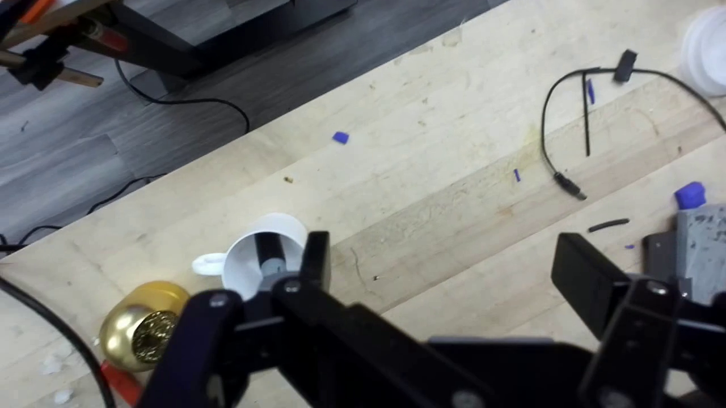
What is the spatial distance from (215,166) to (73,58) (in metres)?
1.098

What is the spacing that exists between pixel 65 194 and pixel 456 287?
1.277 m

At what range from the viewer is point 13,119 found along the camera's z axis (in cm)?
119.0

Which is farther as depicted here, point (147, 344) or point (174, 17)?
point (174, 17)

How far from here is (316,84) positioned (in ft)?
4.174

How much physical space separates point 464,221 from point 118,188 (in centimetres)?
117.9

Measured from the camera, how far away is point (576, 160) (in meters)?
0.437

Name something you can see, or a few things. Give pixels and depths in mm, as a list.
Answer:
- marker [269, 249]: 358 mm

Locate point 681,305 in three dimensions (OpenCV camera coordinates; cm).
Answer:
(8.5, 2.7, 11.2)

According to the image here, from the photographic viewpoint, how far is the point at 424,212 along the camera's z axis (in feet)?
1.404

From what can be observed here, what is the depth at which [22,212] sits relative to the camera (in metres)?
1.238

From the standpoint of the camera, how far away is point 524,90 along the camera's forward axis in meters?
0.416

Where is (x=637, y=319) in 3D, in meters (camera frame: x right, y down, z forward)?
(0.063, 0.026, 0.096)

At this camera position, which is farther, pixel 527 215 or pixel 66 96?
pixel 66 96

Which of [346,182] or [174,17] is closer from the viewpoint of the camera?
[346,182]

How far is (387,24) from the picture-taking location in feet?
4.166

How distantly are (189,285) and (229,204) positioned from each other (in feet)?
0.302

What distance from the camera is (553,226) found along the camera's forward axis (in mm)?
449
